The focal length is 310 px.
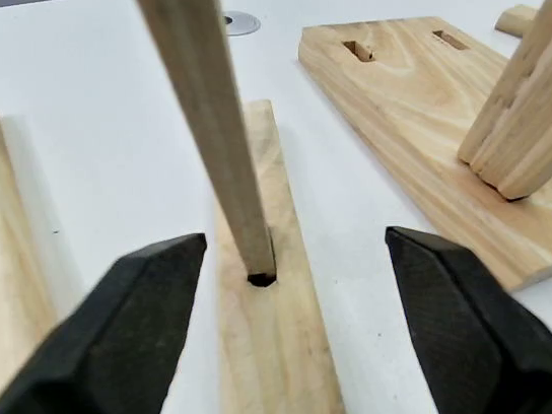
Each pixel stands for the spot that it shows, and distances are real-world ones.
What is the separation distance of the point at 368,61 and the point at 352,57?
1.5cm

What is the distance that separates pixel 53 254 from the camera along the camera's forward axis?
0.158 meters

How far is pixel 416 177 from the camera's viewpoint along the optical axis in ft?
0.612

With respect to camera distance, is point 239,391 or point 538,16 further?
point 538,16

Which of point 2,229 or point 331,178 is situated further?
point 331,178

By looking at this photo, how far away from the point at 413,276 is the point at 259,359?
0.058 metres

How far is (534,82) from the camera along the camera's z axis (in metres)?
0.138

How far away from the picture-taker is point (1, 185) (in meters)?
0.162

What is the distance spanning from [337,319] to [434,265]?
0.263 feet

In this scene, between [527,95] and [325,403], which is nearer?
[325,403]

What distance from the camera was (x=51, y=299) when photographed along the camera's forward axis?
140 millimetres

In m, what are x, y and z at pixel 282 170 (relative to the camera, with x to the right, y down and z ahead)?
(0.003, -0.019, 0.165)

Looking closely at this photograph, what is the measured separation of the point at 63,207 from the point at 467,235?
22.6 cm

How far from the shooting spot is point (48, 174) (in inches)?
7.71

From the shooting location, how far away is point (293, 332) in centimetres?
10.8

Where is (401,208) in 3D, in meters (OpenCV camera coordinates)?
(0.076, 0.001, 0.189)

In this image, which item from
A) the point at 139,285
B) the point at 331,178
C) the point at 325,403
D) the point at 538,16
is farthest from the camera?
the point at 331,178

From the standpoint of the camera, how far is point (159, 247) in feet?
0.248

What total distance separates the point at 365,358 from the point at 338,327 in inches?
0.66

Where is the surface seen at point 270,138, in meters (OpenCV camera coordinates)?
(-0.003, -0.040, 0.184)

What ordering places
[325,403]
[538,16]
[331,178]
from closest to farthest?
[325,403] < [538,16] < [331,178]

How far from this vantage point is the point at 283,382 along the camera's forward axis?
0.098 m

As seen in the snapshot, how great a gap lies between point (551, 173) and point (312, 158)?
0.126 m
